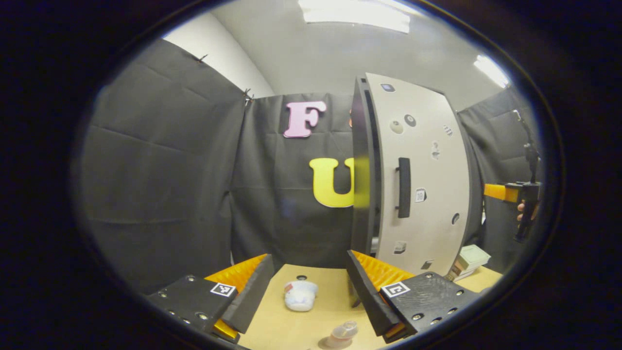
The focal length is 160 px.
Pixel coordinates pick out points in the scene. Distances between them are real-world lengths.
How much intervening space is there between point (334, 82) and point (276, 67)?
1053 millimetres

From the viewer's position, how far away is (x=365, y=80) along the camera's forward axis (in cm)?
47.3

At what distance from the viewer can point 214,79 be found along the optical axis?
70.8cm

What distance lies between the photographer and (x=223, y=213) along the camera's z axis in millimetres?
866

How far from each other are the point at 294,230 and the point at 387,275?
88.5 centimetres

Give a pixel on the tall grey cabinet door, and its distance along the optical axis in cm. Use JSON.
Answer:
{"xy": [423, 180], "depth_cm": 33.9}

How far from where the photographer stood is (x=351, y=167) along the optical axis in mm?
921

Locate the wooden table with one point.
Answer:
(291, 326)

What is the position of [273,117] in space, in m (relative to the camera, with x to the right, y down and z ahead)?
(-0.283, -0.517, 1.097)

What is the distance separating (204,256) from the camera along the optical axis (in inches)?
24.14

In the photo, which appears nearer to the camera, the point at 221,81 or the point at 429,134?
the point at 429,134

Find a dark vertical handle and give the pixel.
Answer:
(403,187)

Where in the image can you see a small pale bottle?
(343, 332)

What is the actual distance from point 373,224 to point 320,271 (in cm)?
64.4

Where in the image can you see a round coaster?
(323, 341)

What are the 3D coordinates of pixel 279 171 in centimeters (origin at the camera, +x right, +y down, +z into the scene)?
(-19.8, -4.1, 98.2)

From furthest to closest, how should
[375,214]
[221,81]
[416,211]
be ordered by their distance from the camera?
[221,81], [375,214], [416,211]

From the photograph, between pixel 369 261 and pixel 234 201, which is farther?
pixel 234 201

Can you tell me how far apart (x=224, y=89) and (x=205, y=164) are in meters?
0.66

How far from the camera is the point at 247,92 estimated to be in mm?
1174

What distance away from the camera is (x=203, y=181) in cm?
73.4

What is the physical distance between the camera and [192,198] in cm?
63.6
